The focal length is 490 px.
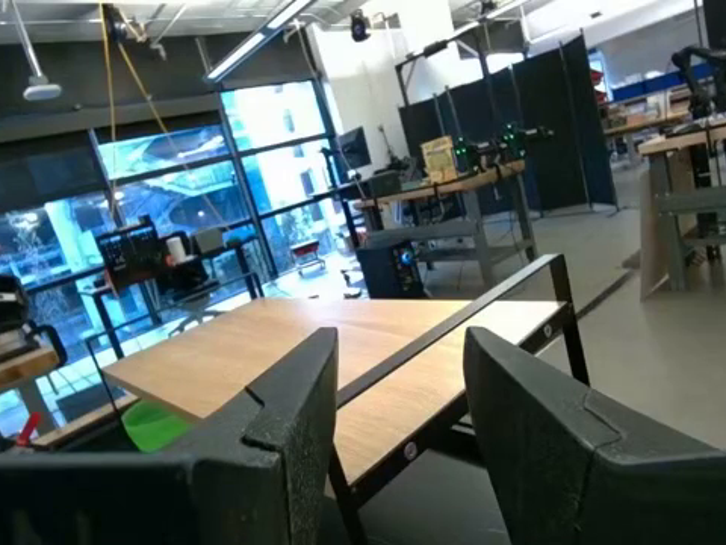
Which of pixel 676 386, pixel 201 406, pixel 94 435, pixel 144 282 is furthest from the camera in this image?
pixel 144 282

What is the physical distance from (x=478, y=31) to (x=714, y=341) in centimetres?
377.9

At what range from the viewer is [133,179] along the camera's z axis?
4566mm

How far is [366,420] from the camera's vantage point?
0.230m

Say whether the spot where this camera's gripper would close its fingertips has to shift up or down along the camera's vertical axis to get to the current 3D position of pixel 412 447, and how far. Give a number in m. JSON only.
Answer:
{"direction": "down", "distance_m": 0.057}

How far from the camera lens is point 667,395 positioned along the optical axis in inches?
75.02

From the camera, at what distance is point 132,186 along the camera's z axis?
4.562m

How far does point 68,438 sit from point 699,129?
292.1cm

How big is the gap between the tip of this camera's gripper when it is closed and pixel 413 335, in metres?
0.214

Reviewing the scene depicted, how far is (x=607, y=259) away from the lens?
12.250ft

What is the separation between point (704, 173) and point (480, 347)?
3.321 metres

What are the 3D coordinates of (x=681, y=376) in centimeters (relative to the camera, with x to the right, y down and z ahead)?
(132.6, 43.1, 202.0)

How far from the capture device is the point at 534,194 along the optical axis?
475.3 cm

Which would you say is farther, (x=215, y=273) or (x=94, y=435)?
(x=215, y=273)

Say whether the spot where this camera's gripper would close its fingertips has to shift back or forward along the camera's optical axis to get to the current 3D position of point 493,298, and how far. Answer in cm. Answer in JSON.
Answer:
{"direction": "forward", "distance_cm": 21.0}

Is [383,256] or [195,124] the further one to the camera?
[195,124]

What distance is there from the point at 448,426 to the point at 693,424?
1922mm

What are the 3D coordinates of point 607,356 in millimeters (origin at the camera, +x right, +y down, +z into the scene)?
(1169, 401, 2333)

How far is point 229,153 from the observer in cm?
495.2

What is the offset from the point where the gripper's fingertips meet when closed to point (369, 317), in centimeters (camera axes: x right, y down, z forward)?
(-0.6, 1.5, 27.1)

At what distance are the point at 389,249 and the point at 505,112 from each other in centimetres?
214.5

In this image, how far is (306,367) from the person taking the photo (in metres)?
0.085

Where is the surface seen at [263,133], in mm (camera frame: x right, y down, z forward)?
(-1022, -1430, 5090)

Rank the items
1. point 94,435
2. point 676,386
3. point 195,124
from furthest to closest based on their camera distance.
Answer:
point 195,124
point 676,386
point 94,435

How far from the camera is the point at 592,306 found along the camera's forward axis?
2.979 meters

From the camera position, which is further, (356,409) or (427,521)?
(427,521)

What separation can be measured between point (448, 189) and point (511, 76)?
7.001ft
